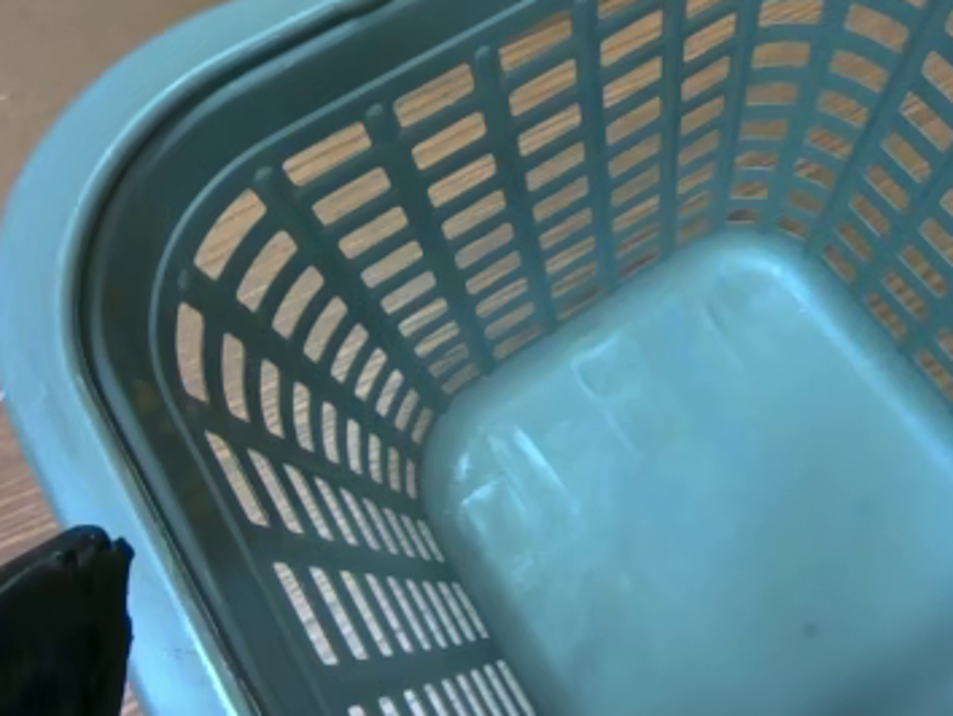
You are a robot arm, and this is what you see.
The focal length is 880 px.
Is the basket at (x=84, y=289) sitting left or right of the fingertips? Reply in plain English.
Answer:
To center on the basket at (x=84, y=289), the arm must translate left.
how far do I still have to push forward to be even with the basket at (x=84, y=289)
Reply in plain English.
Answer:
Along where the gripper points, the separation between its tips and the basket at (x=84, y=289) is 3.6 inches.
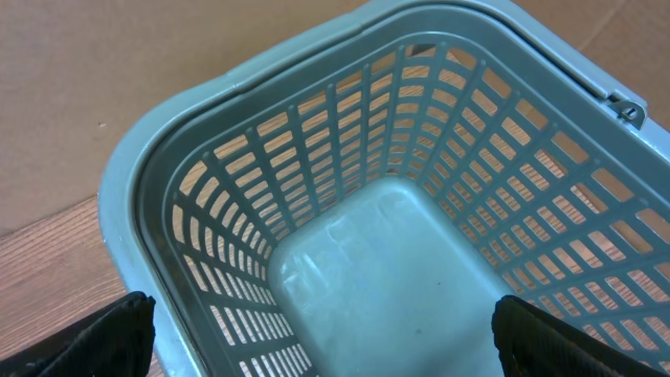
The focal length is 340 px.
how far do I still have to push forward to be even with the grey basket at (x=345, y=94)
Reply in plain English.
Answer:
Along where the gripper points, the separation between its tips and the grey basket at (x=345, y=94) is 7.6 inches.
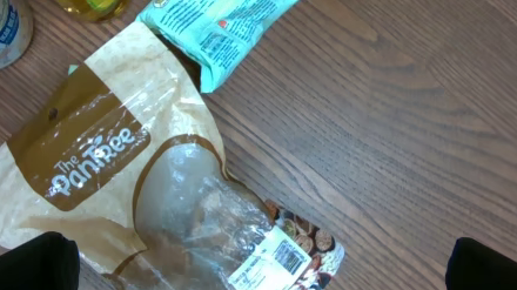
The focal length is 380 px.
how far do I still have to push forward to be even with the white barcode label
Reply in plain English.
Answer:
Along where the gripper points, the separation between its tips and the white barcode label is 4.6 inches.
